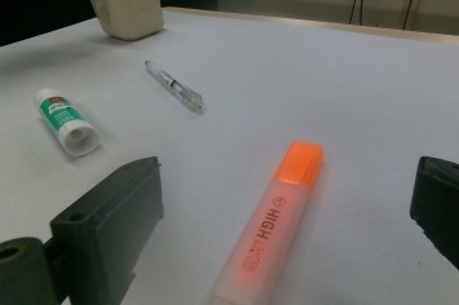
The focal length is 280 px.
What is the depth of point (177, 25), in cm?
47.6
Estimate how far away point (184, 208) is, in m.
0.17
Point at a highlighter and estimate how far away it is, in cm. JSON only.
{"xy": [248, 275], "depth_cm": 12.5}
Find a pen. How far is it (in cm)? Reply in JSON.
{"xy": [192, 98], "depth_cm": 26.2}
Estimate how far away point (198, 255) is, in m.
0.15
